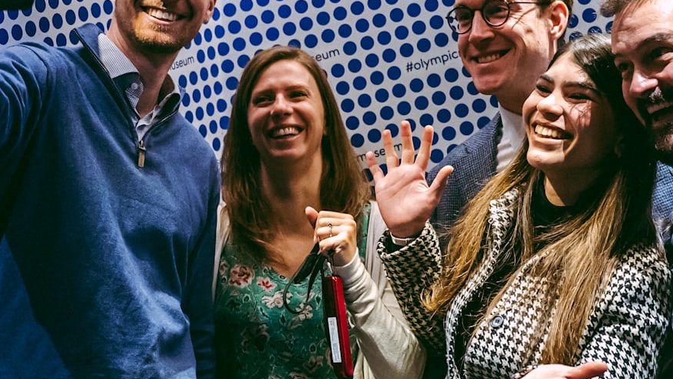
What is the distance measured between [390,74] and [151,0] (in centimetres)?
105

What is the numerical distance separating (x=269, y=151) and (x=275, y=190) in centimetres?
13

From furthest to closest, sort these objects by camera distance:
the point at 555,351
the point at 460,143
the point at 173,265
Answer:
1. the point at 460,143
2. the point at 173,265
3. the point at 555,351

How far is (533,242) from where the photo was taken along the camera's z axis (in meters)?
2.86

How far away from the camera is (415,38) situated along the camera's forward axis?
393 centimetres

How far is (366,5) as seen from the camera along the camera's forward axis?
397cm

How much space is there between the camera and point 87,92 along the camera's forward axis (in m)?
3.07

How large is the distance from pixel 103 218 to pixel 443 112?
54.9 inches

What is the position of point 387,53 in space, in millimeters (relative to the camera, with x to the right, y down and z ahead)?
(183, -484, 3948)

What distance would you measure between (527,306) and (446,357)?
0.39m

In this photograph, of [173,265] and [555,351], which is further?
[173,265]

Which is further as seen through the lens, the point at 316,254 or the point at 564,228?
the point at 316,254

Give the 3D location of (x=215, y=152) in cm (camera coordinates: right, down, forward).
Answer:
(-43, -13, 405)

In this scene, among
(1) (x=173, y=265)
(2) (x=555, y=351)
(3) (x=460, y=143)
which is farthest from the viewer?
(3) (x=460, y=143)

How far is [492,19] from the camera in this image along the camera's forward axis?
340cm

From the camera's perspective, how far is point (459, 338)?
290 cm

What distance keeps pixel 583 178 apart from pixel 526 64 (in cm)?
63

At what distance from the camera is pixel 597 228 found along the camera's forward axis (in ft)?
8.94

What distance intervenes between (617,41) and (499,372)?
863mm

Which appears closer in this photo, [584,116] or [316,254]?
[584,116]

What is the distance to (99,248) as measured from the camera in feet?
9.71

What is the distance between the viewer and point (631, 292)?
2610mm

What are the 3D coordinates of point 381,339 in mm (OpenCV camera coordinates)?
(125, 411, 3081)
